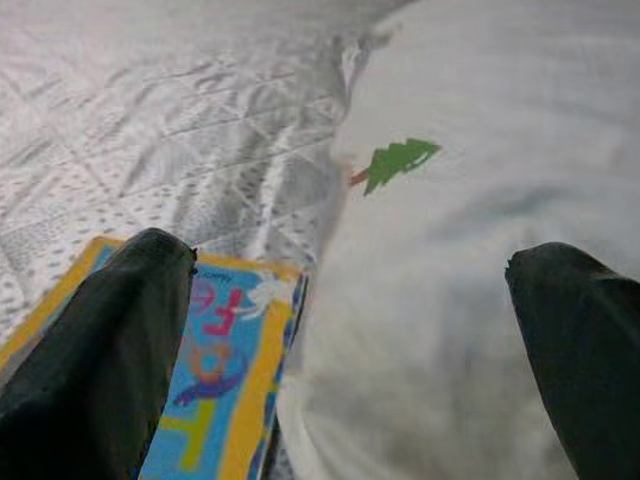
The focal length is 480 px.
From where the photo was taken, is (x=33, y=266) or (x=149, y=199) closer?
(x=33, y=266)

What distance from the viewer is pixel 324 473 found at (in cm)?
22.3

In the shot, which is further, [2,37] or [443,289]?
[2,37]

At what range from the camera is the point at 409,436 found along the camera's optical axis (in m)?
0.203

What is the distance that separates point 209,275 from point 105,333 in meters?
0.312

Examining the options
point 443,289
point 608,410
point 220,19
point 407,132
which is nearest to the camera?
point 608,410

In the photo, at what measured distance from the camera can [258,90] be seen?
2.269 ft

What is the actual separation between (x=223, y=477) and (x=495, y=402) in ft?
0.464

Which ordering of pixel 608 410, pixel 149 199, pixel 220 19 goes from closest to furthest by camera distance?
pixel 608 410, pixel 149 199, pixel 220 19

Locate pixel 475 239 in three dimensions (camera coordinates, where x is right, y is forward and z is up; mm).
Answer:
(66, 206, 0)

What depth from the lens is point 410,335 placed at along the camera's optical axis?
0.672 feet

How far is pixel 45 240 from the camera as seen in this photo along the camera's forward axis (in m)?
0.397

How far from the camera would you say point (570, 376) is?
82 mm

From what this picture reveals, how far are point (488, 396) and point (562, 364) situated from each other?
11.5cm

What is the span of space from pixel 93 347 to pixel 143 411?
18 mm

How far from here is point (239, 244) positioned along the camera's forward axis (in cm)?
41.0

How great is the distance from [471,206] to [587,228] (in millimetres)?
46

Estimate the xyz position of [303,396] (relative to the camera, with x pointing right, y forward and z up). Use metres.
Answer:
(-0.008, 0.241, -0.077)

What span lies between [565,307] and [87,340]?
7.4 cm

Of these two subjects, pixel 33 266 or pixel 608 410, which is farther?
pixel 33 266

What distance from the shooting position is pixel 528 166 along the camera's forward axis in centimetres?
21.4

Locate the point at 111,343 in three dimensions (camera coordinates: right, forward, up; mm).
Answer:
(-27, 63, -14)

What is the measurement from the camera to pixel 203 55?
2.674 ft
